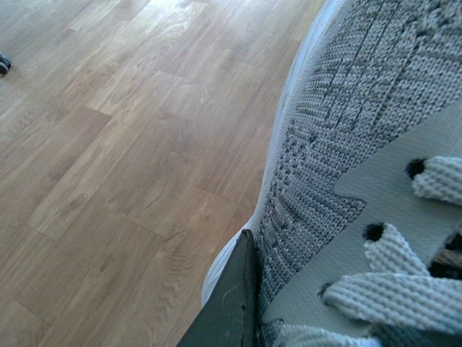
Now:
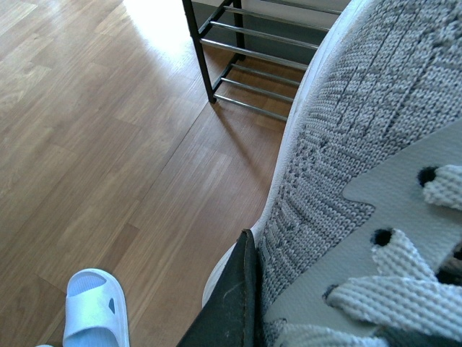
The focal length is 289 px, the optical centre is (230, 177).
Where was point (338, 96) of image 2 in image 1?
moved
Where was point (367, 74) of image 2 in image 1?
moved
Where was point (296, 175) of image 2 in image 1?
moved
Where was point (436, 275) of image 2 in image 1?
on the gripper
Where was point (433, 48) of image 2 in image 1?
moved
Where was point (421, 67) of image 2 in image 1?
moved
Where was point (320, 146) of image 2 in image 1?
moved
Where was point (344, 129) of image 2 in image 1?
moved
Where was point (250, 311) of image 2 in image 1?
on the gripper
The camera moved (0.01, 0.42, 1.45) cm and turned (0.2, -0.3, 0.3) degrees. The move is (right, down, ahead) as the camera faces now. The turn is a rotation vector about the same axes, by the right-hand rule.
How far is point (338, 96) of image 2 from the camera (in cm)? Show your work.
Match in image 1: it moved, so can't triangulate
Depth ≈ 8.1 cm
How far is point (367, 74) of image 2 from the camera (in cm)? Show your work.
Match in image 1: it moved, so can't triangulate
Depth ≈ 7.5 cm
